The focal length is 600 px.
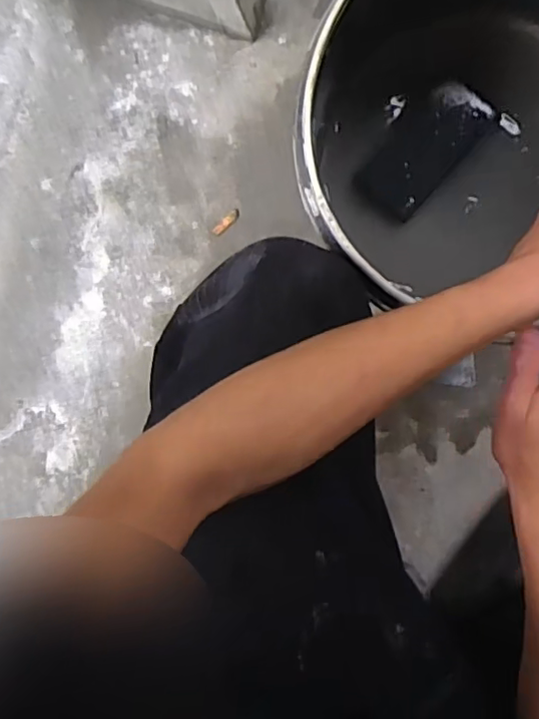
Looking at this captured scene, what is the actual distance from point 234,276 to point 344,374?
12.1cm

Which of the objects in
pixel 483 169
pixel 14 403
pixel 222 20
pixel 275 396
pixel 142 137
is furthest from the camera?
pixel 14 403

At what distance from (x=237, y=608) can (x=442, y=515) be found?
46.3 centimetres

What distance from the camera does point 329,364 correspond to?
34.0cm

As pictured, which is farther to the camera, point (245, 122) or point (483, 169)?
point (245, 122)

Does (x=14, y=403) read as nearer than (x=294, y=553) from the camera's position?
No

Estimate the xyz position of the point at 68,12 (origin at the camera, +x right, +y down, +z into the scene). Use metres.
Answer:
(-0.253, -0.437, 0.749)

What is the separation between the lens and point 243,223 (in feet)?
2.537

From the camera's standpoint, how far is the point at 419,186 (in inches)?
22.95

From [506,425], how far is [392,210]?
0.270 meters

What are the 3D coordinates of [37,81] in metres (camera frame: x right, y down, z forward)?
(-0.302, -0.361, 0.775)

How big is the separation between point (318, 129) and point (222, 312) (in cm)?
27.0

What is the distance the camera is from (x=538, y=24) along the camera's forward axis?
1.818 feet

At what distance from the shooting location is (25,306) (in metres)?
0.825

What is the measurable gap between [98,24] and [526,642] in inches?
31.75

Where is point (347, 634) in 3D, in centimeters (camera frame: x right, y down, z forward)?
(5.7, 20.1, 44.0)

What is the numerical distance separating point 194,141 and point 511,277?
0.542m

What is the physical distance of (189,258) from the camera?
31.21 inches

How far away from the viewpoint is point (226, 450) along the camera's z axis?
34.3 centimetres

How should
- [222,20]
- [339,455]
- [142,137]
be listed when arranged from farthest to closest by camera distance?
[142,137]
[222,20]
[339,455]

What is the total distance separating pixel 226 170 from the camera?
76.6cm

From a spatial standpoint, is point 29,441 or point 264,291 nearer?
point 264,291

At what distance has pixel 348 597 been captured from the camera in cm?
43.8
